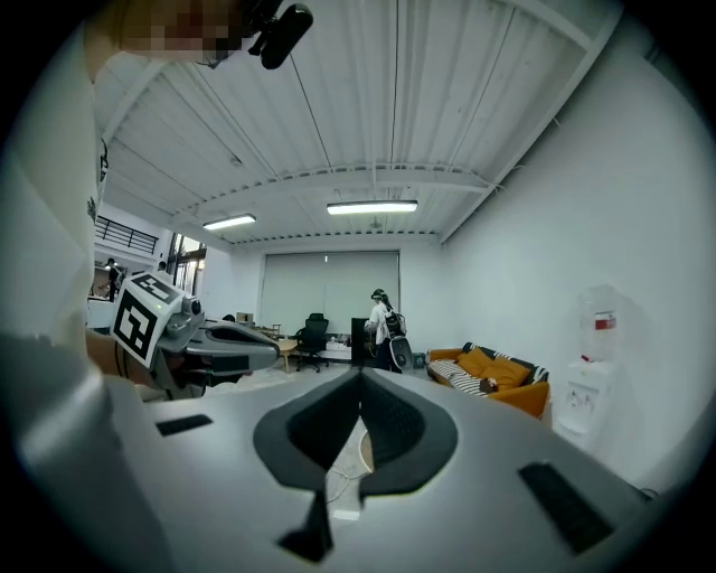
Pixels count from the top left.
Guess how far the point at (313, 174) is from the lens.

Depth: 198.1 centimetres.

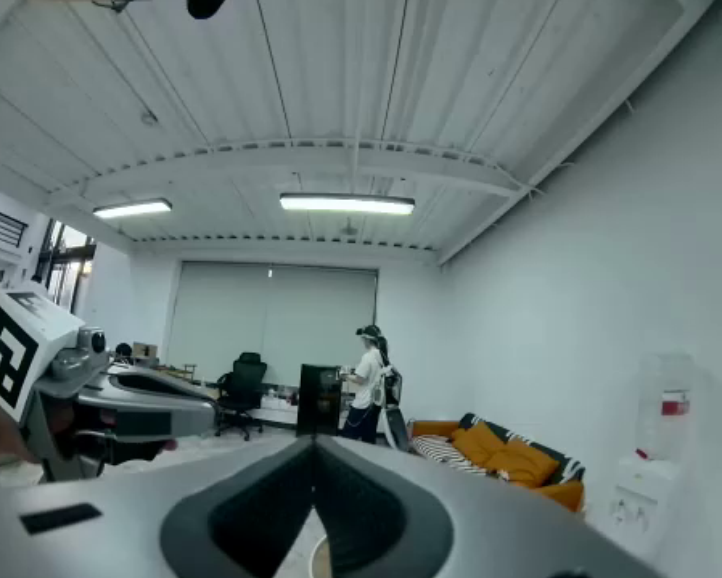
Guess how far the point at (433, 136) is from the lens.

Depth: 185.2 centimetres.

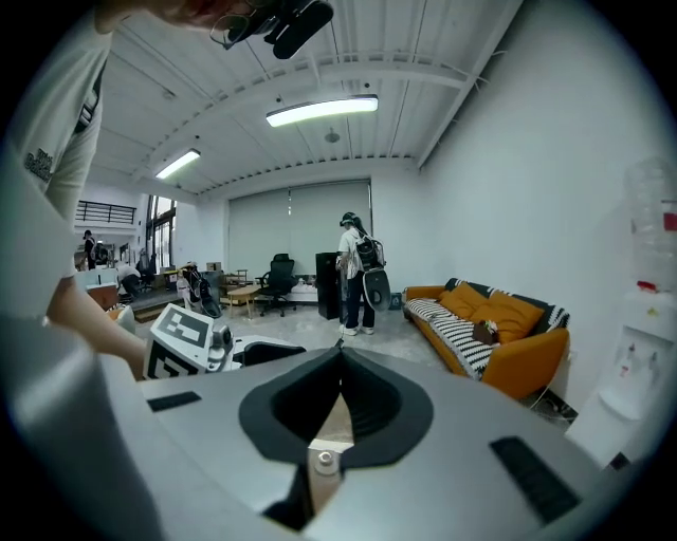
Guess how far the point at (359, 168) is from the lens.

Depth: 297.7 centimetres.

